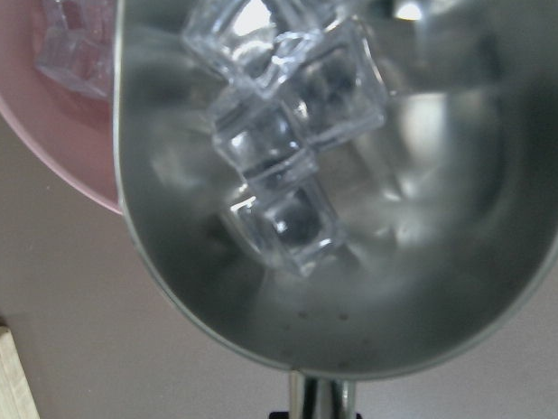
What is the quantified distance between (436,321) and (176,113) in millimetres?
90

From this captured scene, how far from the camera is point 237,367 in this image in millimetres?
282

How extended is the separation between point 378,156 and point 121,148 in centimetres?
7.3

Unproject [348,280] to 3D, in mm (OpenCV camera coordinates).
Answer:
(20, 20, 118)

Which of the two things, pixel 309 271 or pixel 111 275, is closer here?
pixel 309 271

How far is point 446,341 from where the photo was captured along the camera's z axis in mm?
104

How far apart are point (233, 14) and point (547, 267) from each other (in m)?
0.111

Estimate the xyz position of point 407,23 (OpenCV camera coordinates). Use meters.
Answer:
(0.038, -0.055, 0.124)

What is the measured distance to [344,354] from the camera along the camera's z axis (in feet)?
0.338

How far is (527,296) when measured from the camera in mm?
104

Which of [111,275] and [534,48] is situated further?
[111,275]

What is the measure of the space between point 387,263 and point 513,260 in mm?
32

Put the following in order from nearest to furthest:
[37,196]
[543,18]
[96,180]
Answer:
1. [543,18]
2. [96,180]
3. [37,196]

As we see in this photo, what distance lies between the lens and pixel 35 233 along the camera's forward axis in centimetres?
24.9

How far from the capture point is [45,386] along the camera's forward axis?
10.59 inches

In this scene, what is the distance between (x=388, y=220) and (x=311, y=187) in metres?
0.025

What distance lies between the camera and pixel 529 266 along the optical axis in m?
0.106

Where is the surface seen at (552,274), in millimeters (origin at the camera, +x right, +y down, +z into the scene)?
(194, 47, 296)

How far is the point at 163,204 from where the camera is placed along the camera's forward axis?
0.112 metres

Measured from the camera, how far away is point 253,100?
0.123 m

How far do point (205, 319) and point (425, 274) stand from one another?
6.1 cm

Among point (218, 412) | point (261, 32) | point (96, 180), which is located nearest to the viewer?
point (261, 32)
